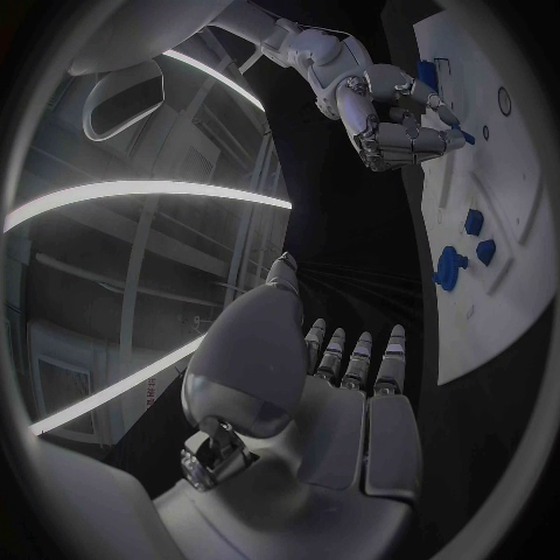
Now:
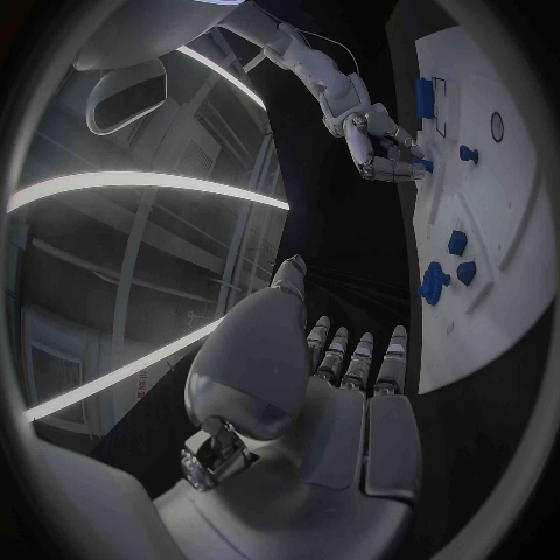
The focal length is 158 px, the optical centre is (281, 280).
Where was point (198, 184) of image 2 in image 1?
[200, 189]
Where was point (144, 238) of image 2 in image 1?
[147, 246]
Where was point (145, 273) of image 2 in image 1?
[150, 281]
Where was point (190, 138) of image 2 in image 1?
[189, 144]
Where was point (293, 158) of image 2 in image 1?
[293, 155]
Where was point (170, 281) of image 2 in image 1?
[176, 288]
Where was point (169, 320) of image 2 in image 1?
[176, 326]
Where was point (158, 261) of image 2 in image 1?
[162, 269]
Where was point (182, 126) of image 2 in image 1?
[181, 133]
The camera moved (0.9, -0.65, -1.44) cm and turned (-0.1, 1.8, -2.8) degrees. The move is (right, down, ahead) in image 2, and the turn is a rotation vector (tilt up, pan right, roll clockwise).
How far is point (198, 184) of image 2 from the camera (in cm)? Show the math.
Match in image 1: (200, 189)
Lens distortion: too large to triangulate
Estimated depth ≈ 139.0 cm
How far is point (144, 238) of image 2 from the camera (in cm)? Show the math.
Match in image 1: (147, 246)
Lens distortion: too large to triangulate
Estimated depth ≈ 154.2 cm
